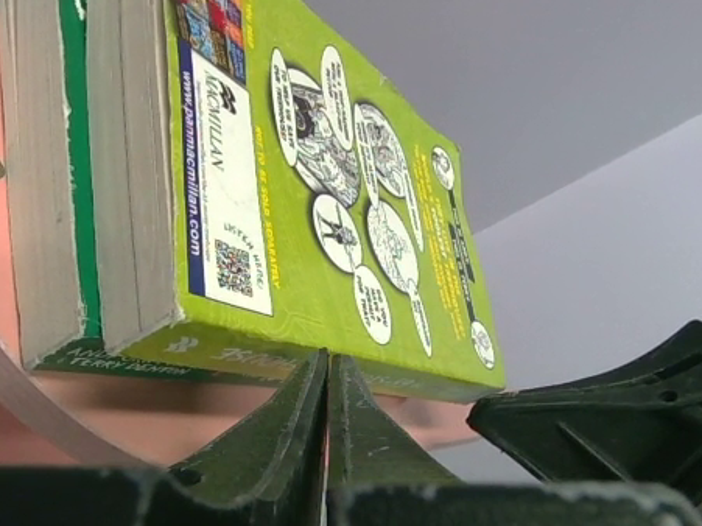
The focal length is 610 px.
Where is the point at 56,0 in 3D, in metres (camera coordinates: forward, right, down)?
(0.168, -0.080, -0.071)

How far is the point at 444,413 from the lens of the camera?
323mm

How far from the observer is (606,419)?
0.844 ft

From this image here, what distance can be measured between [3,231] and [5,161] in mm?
22

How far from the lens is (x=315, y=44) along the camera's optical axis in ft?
0.728

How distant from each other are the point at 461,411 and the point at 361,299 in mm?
176

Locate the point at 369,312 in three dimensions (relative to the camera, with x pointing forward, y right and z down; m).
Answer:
(0.193, 0.006, 0.016)

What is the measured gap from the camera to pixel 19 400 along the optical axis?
146 millimetres

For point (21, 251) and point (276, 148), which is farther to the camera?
point (276, 148)

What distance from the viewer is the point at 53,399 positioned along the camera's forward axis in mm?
145

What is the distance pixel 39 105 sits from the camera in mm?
160

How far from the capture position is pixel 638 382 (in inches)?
10.44

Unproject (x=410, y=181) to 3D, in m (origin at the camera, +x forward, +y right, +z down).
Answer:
(0.265, 0.025, -0.035)

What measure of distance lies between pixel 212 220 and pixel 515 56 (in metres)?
0.583

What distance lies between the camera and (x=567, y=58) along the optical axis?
0.668m

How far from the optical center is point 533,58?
25.82 inches

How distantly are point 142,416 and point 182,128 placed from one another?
0.258 ft

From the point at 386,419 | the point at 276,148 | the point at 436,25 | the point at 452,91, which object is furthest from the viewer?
the point at 452,91

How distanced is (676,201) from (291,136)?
2.640ft

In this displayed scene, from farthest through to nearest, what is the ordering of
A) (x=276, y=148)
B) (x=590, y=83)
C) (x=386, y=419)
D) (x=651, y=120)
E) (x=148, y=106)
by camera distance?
(x=651, y=120) → (x=590, y=83) → (x=276, y=148) → (x=148, y=106) → (x=386, y=419)

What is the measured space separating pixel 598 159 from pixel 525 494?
3.045 feet

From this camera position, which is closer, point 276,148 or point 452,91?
point 276,148
